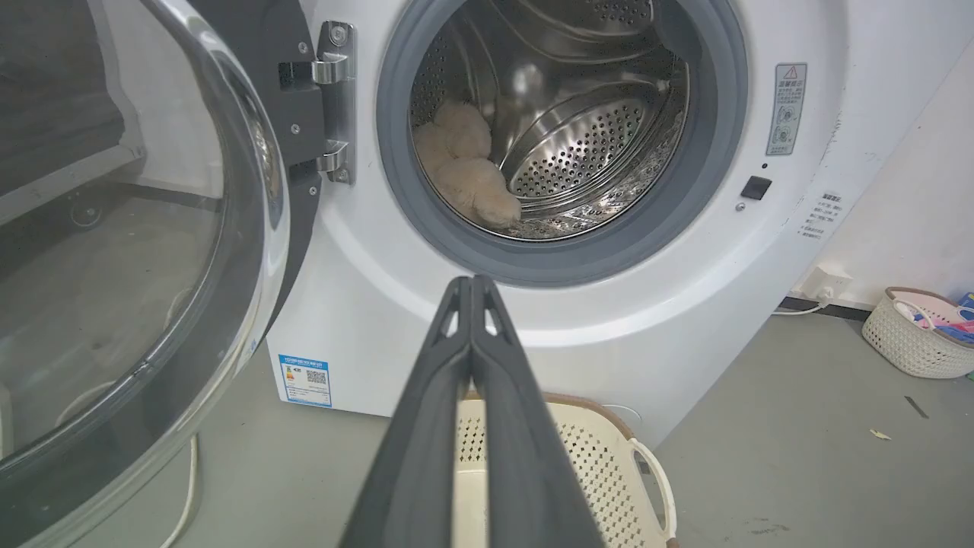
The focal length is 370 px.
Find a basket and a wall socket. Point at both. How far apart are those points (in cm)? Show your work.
Basket: pixel (603, 447), depth ~ 52.2 cm
Wall socket: pixel (826, 278), depth ~ 101.8 cm
Gap in the image plane ~ 83.9 cm
Depth gap = 101.8 - 52.2 = 49.6 cm
Distance = sqrt(gap in the image plane**2 + depth gap**2) = sqrt(83.9**2 + 49.6**2) = 97.5 cm
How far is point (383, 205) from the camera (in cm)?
39.8
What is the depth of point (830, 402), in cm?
81.5
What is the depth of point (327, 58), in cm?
31.3
